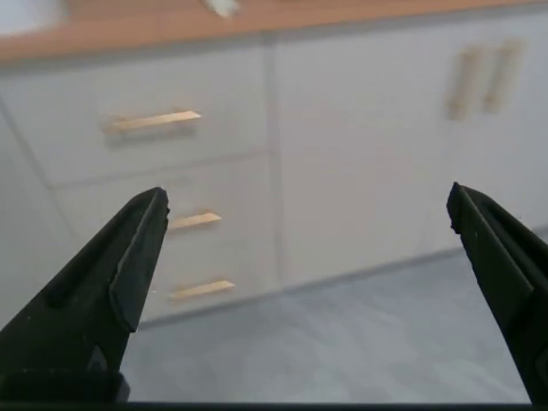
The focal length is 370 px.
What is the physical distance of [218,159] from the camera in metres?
0.68

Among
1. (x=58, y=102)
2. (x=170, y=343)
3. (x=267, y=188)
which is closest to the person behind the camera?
(x=58, y=102)

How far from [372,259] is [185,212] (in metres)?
0.56

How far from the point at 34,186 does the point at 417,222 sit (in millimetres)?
856

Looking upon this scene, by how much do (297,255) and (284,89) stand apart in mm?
453

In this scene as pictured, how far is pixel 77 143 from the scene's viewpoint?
0.59 metres

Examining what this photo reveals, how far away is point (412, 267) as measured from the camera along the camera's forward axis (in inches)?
45.45

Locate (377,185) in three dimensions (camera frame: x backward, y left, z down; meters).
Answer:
(-0.847, -0.235, -0.046)

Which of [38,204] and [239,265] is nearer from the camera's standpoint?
[38,204]

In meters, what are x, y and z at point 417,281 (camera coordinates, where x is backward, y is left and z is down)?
(-1.122, -0.434, 0.230)

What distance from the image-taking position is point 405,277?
3.716ft

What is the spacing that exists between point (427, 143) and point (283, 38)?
1.361 feet

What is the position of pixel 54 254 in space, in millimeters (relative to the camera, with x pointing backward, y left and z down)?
(-729, 425, 94)

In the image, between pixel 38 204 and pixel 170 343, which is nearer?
pixel 38 204

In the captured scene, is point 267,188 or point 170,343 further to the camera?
point 170,343

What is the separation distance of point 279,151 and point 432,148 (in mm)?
357

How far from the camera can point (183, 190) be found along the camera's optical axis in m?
0.70

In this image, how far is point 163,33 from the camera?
0.51 meters

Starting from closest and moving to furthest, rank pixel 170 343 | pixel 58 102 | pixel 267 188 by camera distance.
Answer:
pixel 58 102
pixel 267 188
pixel 170 343

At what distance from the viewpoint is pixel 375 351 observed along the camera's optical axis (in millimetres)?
982

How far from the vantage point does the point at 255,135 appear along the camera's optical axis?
0.66 metres

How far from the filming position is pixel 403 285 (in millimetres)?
1114

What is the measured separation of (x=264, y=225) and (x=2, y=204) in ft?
1.57
